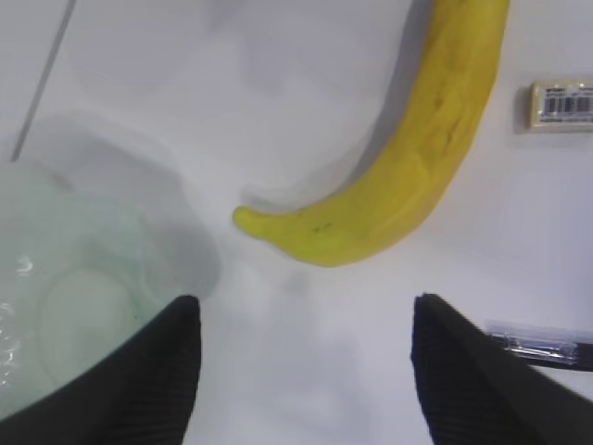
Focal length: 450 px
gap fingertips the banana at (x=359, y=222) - 10.2 cm
